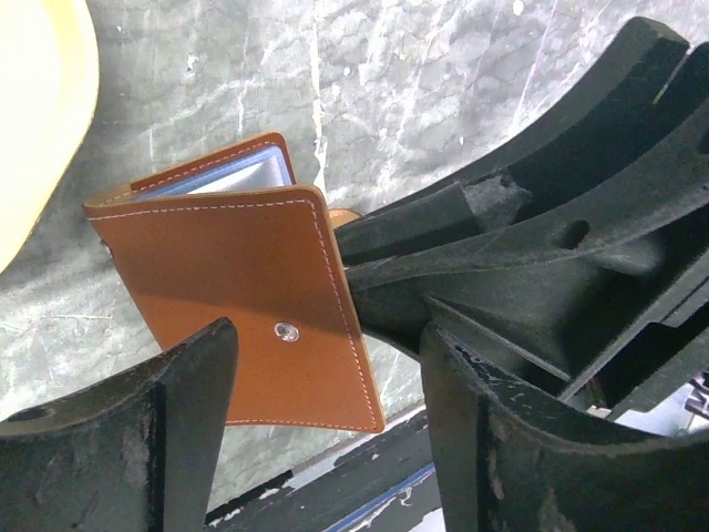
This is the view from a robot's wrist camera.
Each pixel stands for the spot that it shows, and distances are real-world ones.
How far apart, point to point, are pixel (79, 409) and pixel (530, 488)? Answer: 2.7 inches
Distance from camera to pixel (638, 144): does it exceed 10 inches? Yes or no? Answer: no
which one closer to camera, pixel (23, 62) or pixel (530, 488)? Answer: pixel (530, 488)
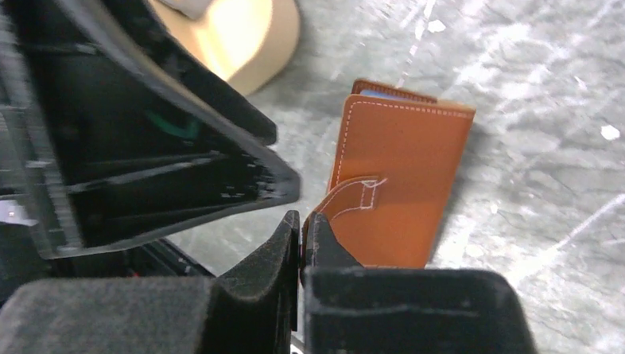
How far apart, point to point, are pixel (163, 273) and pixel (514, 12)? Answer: 14.3 inches
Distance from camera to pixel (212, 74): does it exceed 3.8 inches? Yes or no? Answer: yes
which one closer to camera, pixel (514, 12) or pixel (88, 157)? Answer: pixel (88, 157)
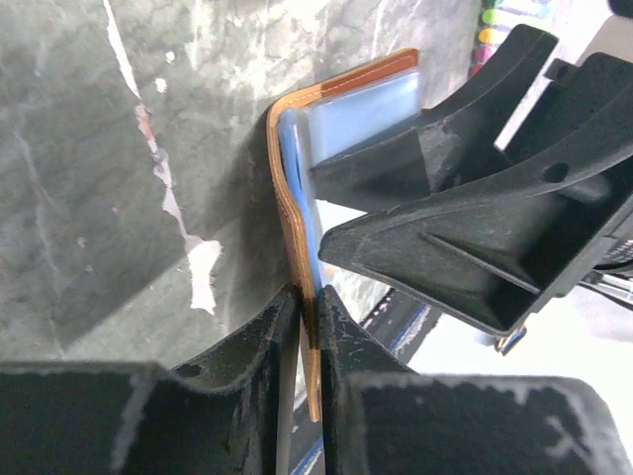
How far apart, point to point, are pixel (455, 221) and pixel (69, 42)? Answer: 5.0 inches
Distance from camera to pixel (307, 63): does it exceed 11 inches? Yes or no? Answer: no
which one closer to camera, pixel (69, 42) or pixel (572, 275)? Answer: pixel (69, 42)
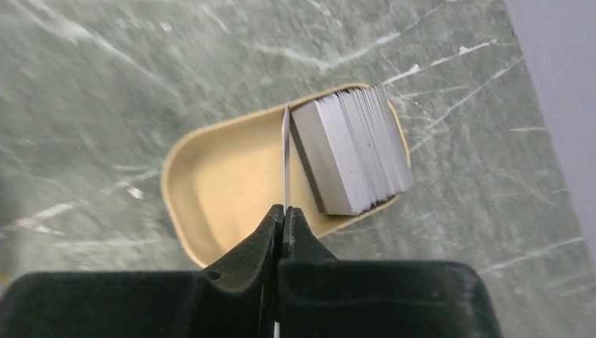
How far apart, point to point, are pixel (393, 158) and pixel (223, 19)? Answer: 7.0 inches
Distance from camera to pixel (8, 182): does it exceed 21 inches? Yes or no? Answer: no
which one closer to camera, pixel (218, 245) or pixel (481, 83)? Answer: pixel (218, 245)
